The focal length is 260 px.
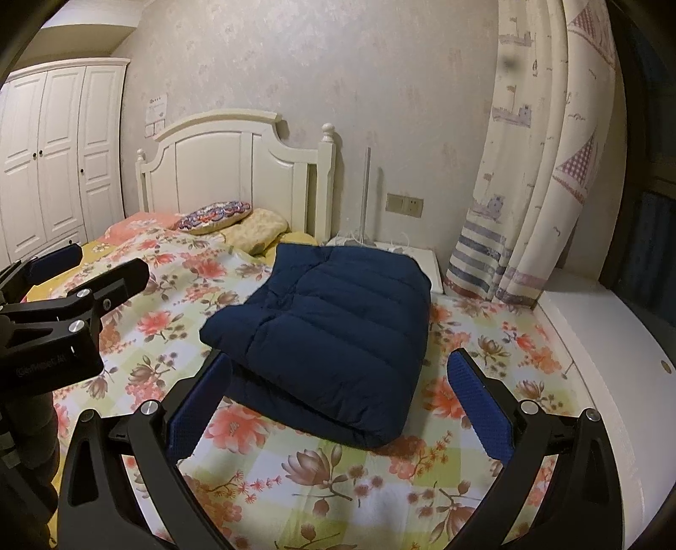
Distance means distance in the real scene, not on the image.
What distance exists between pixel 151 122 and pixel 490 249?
222.8cm

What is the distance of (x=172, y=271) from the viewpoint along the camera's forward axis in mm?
515

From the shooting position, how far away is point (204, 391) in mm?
84

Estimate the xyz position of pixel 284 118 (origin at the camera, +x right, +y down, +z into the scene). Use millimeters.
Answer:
(-280, -807, 1109)

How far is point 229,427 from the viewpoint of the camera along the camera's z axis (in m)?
0.253

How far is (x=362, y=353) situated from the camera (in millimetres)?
255

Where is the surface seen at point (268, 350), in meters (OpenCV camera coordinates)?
(-0.070, 0.071, 0.244)

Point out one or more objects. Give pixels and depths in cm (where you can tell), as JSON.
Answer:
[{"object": "white ledge", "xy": [600, 347]}, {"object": "white wardrobe", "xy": [55, 161]}, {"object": "jacket", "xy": [334, 330], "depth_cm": 27.7}]

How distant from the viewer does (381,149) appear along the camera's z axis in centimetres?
107.6

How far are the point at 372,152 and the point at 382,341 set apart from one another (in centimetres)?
105.1

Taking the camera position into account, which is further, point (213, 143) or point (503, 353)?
point (213, 143)

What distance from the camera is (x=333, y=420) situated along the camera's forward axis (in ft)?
0.822

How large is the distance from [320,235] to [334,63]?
887 mm

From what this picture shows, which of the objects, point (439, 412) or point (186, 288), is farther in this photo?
point (186, 288)

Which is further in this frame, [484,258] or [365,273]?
[484,258]

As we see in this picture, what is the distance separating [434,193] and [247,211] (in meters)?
0.883

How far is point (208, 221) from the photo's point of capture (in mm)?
1006

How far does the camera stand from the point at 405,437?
0.261 metres
